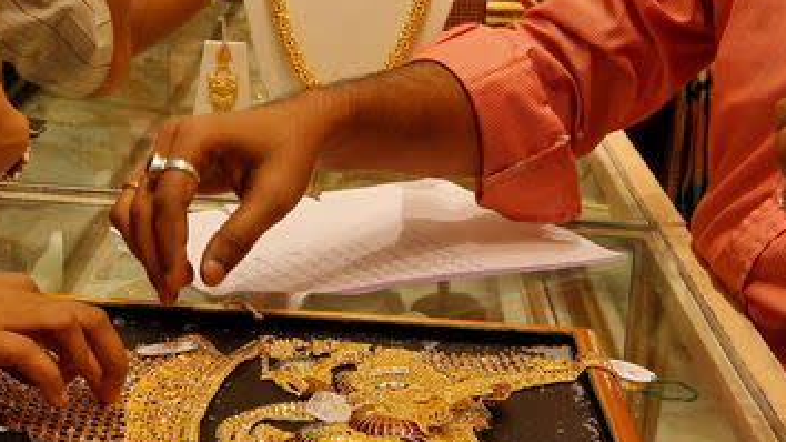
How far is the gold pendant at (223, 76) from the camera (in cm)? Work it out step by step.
Endpoints: (223, 41), (223, 111)
Physical span: about 11.5 cm
Span in pixels = 111 - 41 = 70 px
Focal length: about 1230 px
Distance from the camera = focal length * physical span / span in pixels = 1230 * 11.5 / 70 = 202.1 cm
